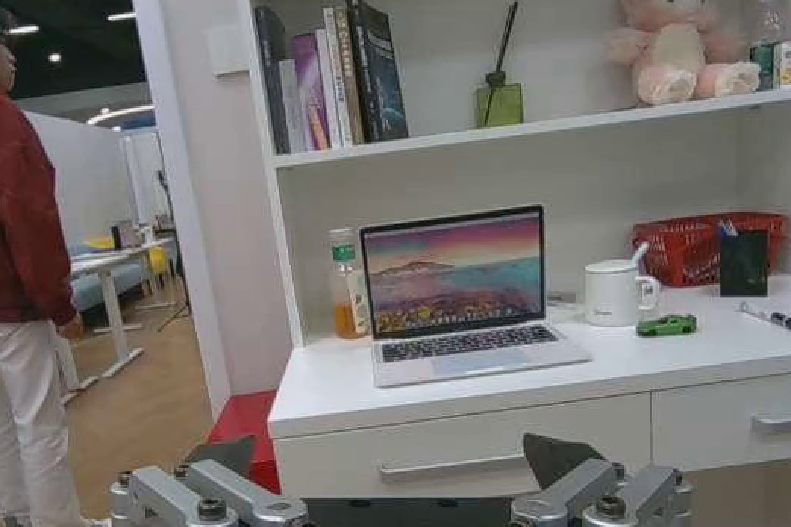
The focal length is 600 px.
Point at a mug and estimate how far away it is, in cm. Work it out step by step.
Location: (619, 293)
Edge pixels: (622, 261), (622, 324)
Size in the image = 324 - 261 = 63 px
True size: about 10.4 cm
Depth = focal length * true size / size in the image = 600 * 10.4 / 63 = 99.0 cm
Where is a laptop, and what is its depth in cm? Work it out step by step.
Location: (456, 286)
Edge pixels: (370, 307), (543, 286)
Size in the image = sqrt((543 - 370)^2 + (307 - 286)^2) = 174 px
True size: about 29.4 cm
Depth = focal length * true size / size in the image = 600 * 29.4 / 174 = 101.4 cm
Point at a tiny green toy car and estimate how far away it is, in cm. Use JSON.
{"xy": [669, 324], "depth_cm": 89.4}
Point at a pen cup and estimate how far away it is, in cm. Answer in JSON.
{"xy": [743, 277], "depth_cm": 104.2}
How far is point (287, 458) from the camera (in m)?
0.78
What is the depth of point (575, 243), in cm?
130.8
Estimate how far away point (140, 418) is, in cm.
308.1
